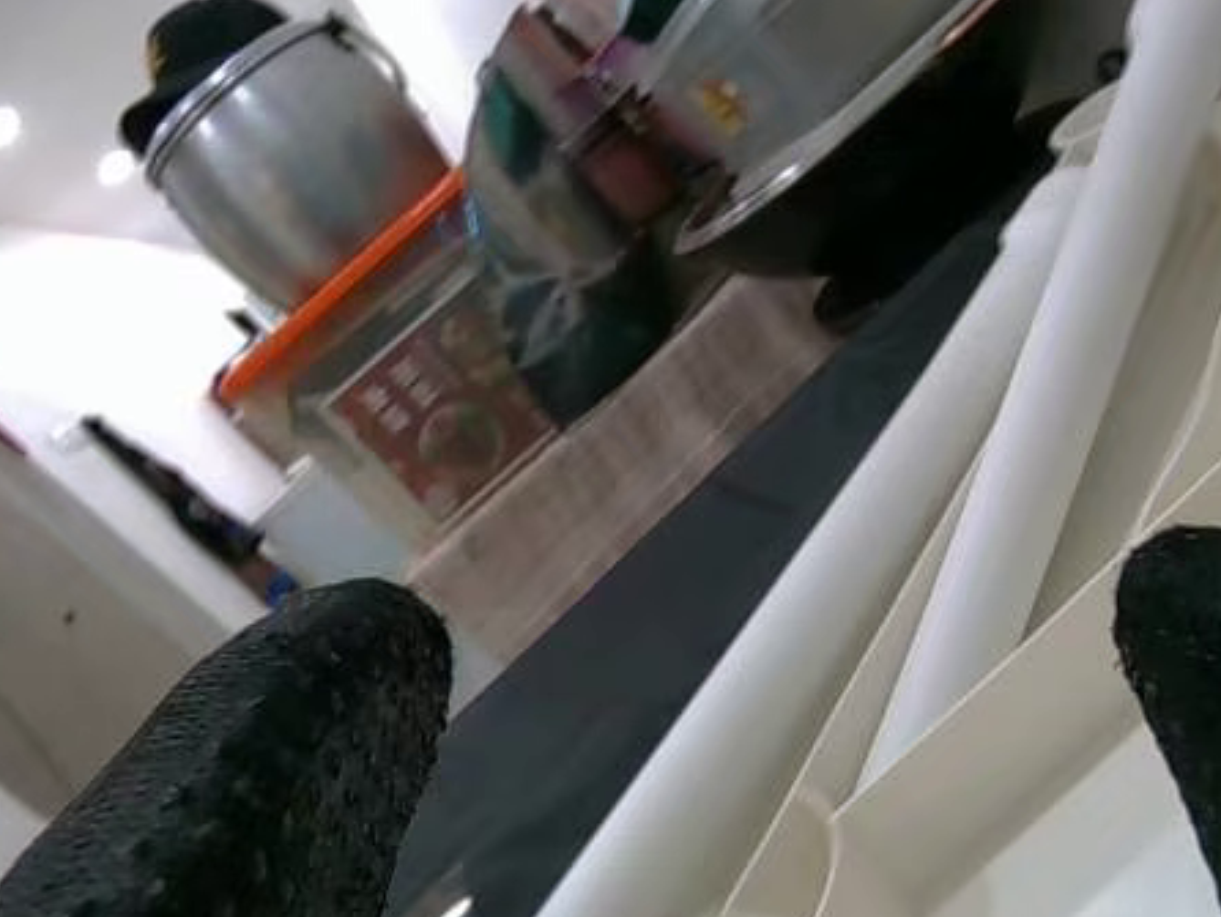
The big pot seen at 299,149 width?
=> Around 26.5 centimeters
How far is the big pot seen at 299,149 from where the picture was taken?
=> Around 106.0 centimeters
